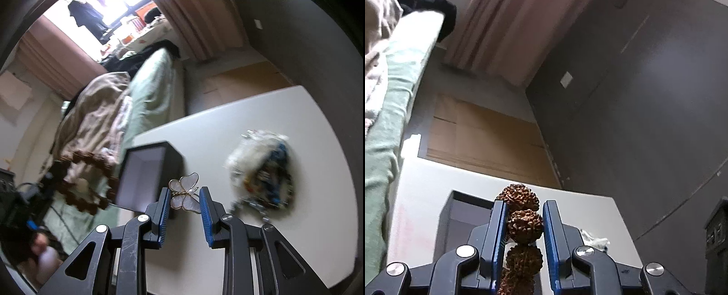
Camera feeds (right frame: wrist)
the white table near (597, 209) distance from the dark box near (461, 217) (inches): 11.5
the white table near (597, 209) camera depth (inches): 17.9
line length the point at (623, 7) to the point at (715, 117) (inches): 33.4
which farther the dark box near (461, 217) vs the point at (454, 279): dark box near (461, 217)
the point at (715, 117) distance from viewpoint (inches): 25.0
distance from the point at (454, 279) to the point at (414, 283) (inches): 0.6
